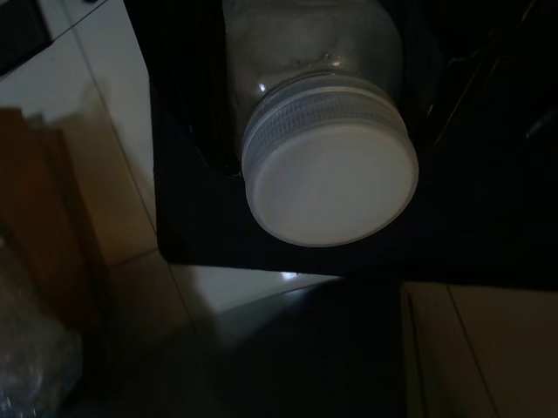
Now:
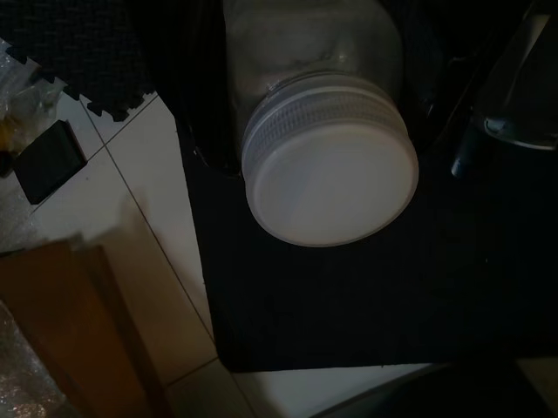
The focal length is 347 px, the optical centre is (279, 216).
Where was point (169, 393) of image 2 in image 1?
[111, 274]
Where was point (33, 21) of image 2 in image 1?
out of view
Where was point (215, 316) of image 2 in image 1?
[160, 211]
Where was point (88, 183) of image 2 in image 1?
[53, 64]
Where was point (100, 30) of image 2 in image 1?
out of view
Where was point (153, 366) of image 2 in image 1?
[99, 249]
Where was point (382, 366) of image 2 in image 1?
[298, 273]
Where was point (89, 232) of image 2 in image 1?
[49, 114]
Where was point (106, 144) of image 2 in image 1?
[74, 26]
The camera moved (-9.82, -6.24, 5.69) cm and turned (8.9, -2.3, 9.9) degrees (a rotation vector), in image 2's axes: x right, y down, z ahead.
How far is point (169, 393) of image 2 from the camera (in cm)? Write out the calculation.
Match in image 1: (111, 274)
Lens distortion: small
Corrected for the turn = (111, 274) rotated by (-8.9, 2.3, -9.9) degrees = (138, 358)
Shift in y = 358 − 393 = -35 px
Pixels from centre = 358 − 216 = 142 px
Depth = (focal length × move down − pixels from centre × move ahead) / shift = (347 × (-6.24) − 142 × 5.69) / (-35) = (-2165.28 − 807.98) / (-35) = -2973.26 / (-35) = 85.0 cm
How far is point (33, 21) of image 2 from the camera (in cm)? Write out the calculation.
Match in image 1: out of view, so can't triangulate
Depth ≈ 65.0 cm
